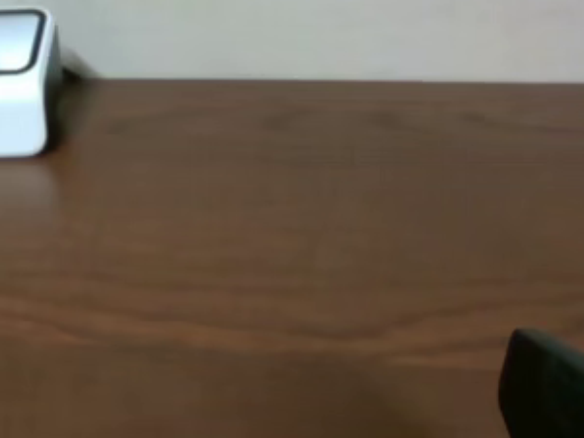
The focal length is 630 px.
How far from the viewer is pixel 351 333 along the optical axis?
34.5 cm

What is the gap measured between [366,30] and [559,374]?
0.527m

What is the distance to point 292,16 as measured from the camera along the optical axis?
0.570 m

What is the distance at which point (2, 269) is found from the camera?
362 mm

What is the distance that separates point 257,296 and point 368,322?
0.060 m

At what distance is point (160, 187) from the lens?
0.445 meters

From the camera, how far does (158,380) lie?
0.308 metres

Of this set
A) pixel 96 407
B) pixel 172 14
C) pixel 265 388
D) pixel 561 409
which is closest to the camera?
pixel 561 409

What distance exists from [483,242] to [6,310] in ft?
0.945

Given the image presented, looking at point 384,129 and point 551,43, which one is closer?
point 384,129

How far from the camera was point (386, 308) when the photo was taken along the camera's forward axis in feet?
1.188

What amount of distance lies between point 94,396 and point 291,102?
1.132ft

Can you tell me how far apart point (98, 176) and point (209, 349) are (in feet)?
0.617

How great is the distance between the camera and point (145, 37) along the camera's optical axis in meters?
0.574

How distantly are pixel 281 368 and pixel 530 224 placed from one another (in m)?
0.204

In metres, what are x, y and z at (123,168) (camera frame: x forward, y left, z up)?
(0.464, 0.127, 0.038)

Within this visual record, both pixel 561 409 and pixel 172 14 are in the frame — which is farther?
pixel 172 14

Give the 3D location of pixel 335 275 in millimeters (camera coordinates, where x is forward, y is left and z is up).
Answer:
(382, -23, -32)

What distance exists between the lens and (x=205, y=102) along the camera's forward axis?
563mm

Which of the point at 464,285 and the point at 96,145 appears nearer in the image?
the point at 464,285

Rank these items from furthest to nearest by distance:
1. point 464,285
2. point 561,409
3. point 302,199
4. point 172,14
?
point 172,14 > point 302,199 > point 464,285 > point 561,409

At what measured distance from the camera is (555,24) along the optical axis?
1.928 ft

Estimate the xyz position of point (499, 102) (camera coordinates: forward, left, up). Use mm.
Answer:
(585, -175, 103)
